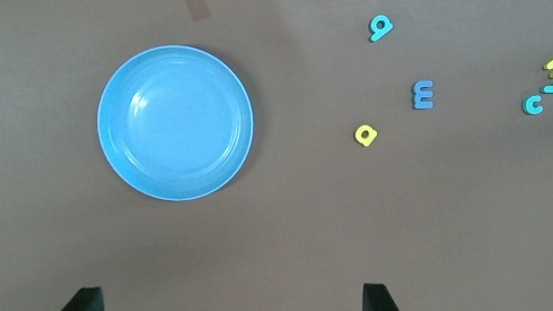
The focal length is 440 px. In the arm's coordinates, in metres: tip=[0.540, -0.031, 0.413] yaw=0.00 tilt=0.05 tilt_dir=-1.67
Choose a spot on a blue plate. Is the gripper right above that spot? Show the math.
Blue plate: pixel (176, 123)
Going straight down, the gripper lands at: (257, 132)
Gap right in the image: about -0.105 m
Gap up in the image: about 0.015 m
Image right, in the arm's axes = (cos(yaw), sin(yaw)) = (cos(0.00), sin(0.00)) = (1.000, 0.000)
Image up, in the arm's axes = (-sin(yaw), cos(yaw)) = (0.000, 1.000)
Move = gap right * image right + gap up * image up = -0.105 * (1.000, 0.000) + 0.015 * (0.000, 1.000) = (-0.105, 0.015) m
Goal = tip + move = (0.540, -0.031) + (-0.105, 0.015) = (0.435, -0.016) m
Length of the move = sqrt((-0.105)^2 + 0.015^2) = 0.106 m
Lined up (within 0.02 m)? 0.106 >= 0.02, so no
